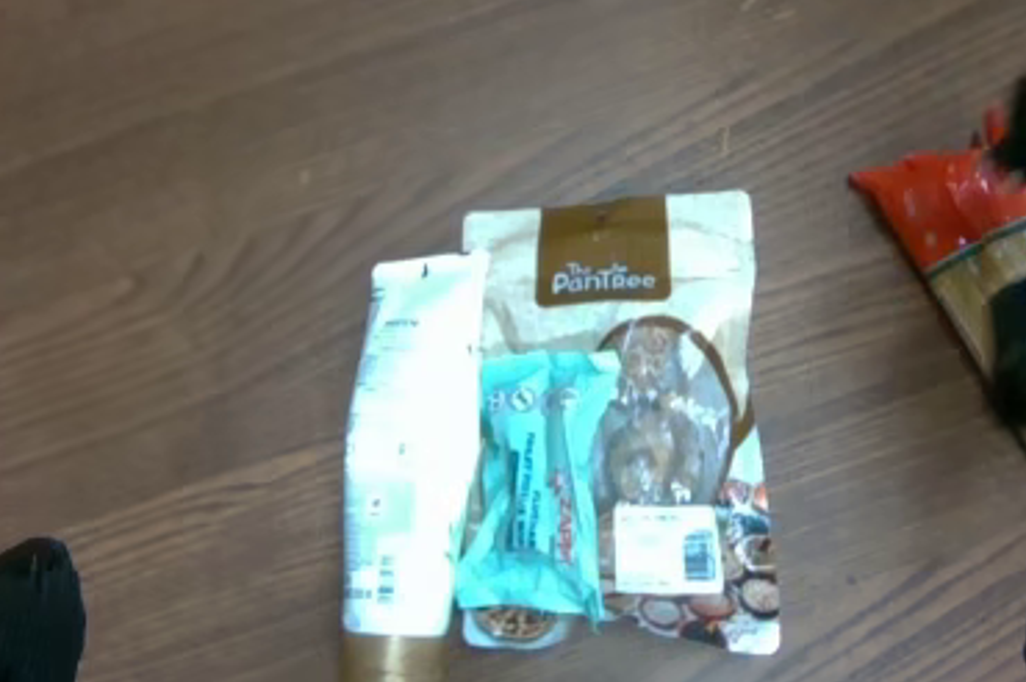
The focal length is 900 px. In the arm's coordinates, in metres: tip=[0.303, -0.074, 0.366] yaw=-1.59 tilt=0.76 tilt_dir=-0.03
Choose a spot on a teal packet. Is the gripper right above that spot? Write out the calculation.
Teal packet: pixel (528, 566)
Where the gripper would land: (526, 567)
Error right in the image ≈ 0.001 m
Error up in the image ≈ 0.000 m
Image right, in the arm's axes = (cos(yaw), sin(yaw)) = (cos(-1.59), sin(-1.59)) = (-0.019, -1.000)
Image up, in the arm's axes = (-sin(yaw), cos(yaw)) = (1.000, -0.019)
Move = error right × image right + error up × image up = 0.001 × (-0.019, -1.000) + 0.000 × (1.000, -0.019) = (0.000, -0.001) m
Goal = tip + move = (0.303, -0.074) + (0.000, -0.001) = (0.303, -0.075) m
Distance to move = √(0.000² + (-0.001)²) = 0.001 m
Lined up (within 0.02 m)? 0.001 < 0.02, so yes
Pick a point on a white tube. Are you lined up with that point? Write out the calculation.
White tube: pixel (411, 422)
Where the gripper would land: (526, 567)
Error right in the image ≈ -0.057 m
Error up in the image ≈ 0.068 m
Image right, in the arm's axes = (cos(yaw), sin(yaw)) = (cos(-1.59), sin(-1.59)) = (-0.019, -1.000)
Image up, in the arm's axes = (-sin(yaw), cos(yaw)) = (1.000, -0.019)
Move = error right × image right + error up × image up = -0.057 × (-0.019, -1.000) + 0.068 × (1.000, -0.019) = (0.069, 0.056) m
Goal = tip + move = (0.303, -0.074) + (0.069, 0.056) = (0.372, -0.018) m
Distance to move = √(0.069² + 0.056²) = 0.089 m
Lined up (within 0.02 m)? 0.089 ≥ 0.02, so no
